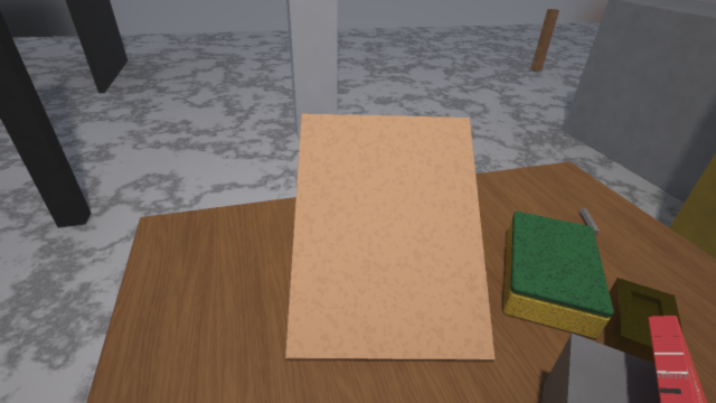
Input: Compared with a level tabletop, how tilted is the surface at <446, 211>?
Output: About 35 deg.
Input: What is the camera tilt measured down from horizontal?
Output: About 35 deg.
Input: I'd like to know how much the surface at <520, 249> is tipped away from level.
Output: About 1 deg.
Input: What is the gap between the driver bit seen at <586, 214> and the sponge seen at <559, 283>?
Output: About 1.5 inches.
